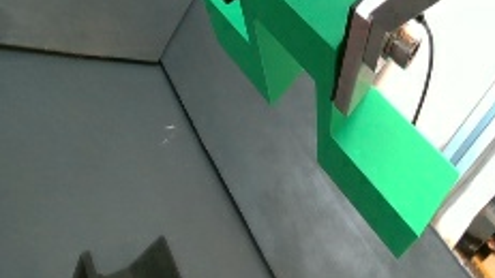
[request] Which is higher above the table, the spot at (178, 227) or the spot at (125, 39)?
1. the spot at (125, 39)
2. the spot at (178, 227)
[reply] 1.
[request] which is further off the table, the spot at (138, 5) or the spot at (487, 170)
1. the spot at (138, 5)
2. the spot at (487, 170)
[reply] 2.
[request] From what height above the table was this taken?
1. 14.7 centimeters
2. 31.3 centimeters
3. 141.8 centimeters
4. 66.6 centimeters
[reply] 2.
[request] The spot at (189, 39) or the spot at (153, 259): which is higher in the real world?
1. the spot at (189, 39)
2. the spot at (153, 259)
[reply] 1.
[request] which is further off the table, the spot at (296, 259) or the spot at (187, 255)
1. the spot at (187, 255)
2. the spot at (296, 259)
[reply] 2.
